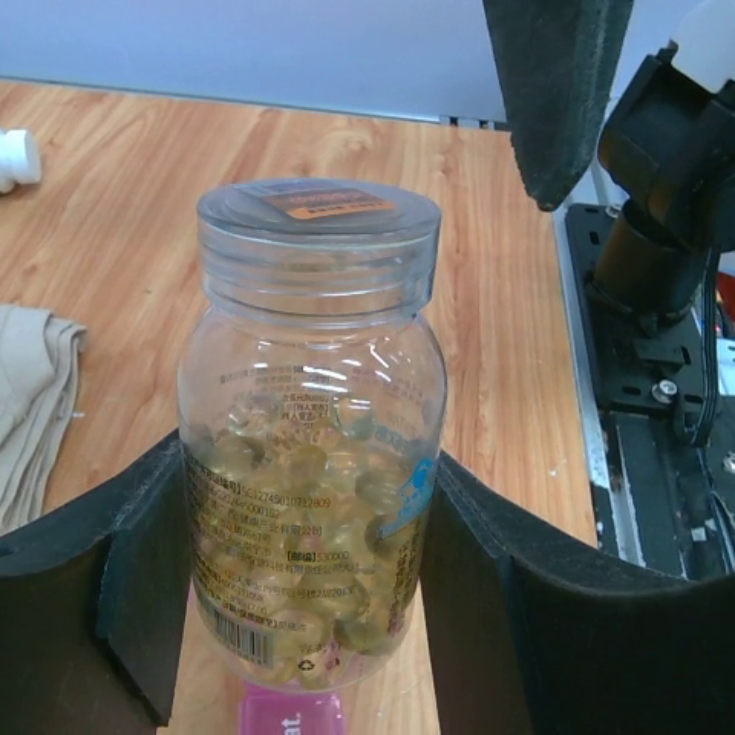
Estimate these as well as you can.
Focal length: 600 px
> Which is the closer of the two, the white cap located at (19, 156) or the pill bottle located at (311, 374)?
the pill bottle
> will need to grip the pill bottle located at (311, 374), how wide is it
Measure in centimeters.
about 4.7 cm
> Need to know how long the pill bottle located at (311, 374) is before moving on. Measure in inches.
about 3.8 in
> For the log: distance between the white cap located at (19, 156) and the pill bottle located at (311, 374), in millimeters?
about 448 mm
